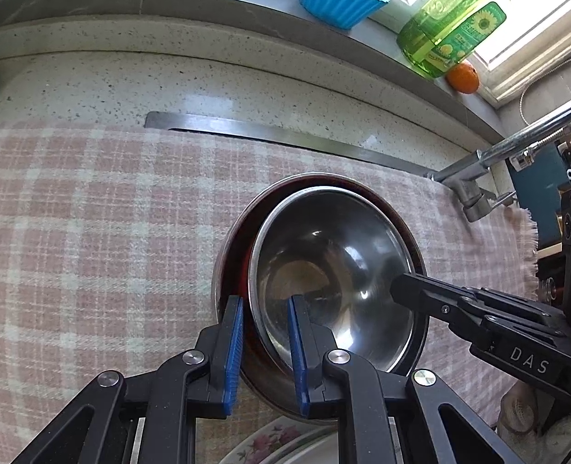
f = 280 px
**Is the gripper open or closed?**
The gripper is open.

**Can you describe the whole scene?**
A shiny metal bowl rests tilted inside a darker bowl on a pinkish checked surface, with a black gripper reaching in from the bottom. Behind it are a steel strip and a pale ledge, with a blue container, a green bottle and a round orange item at the top. A metal pipe and some black equipment are on the right.

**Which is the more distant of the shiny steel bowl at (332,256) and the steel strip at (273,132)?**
the steel strip

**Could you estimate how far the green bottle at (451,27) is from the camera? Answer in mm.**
254 mm

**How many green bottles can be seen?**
Just one.

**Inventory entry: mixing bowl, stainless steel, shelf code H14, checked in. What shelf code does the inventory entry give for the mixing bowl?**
The shelf code is H14.

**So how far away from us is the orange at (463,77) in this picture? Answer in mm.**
355 mm

